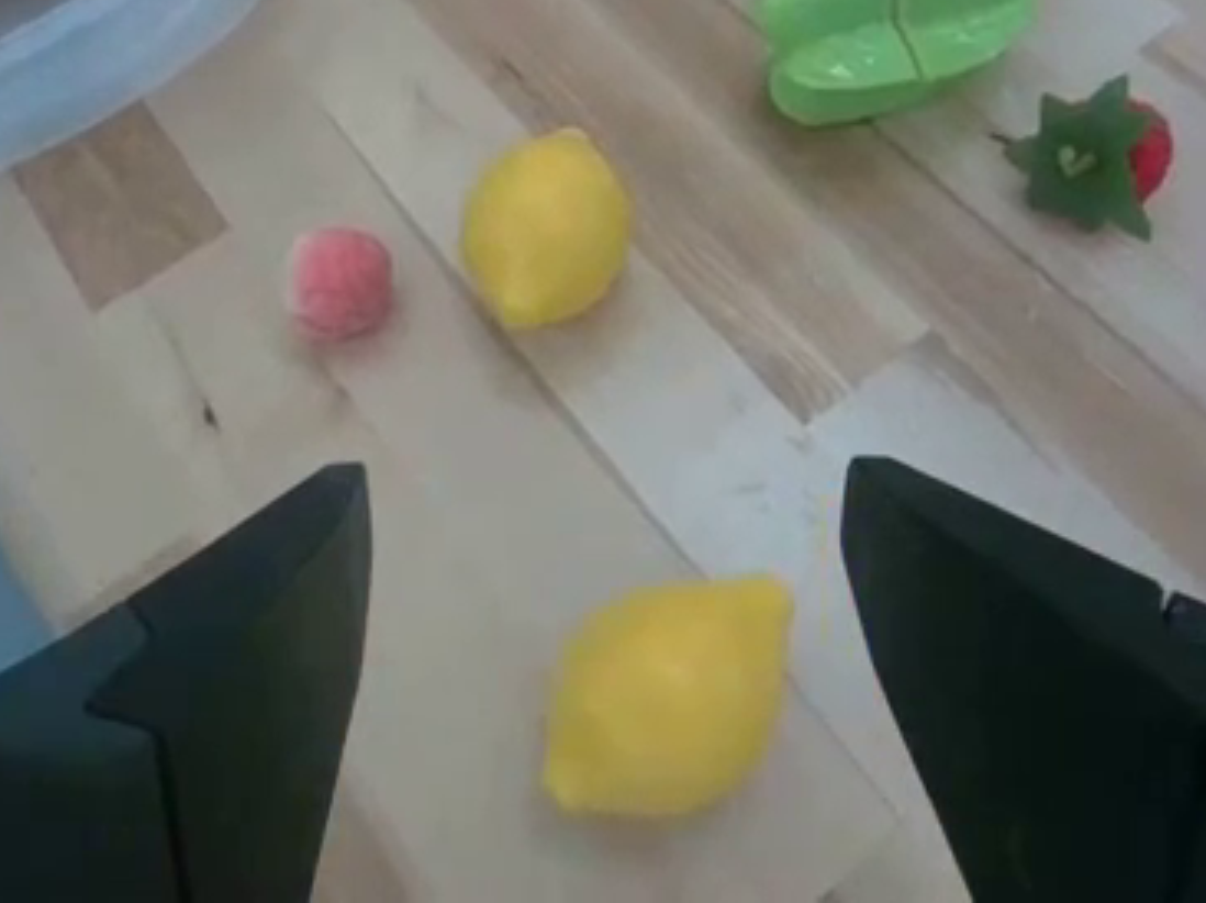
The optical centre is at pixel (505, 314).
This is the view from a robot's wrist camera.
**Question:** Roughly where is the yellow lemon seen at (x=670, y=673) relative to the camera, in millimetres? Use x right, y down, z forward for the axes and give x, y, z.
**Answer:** (32, 70, 211)

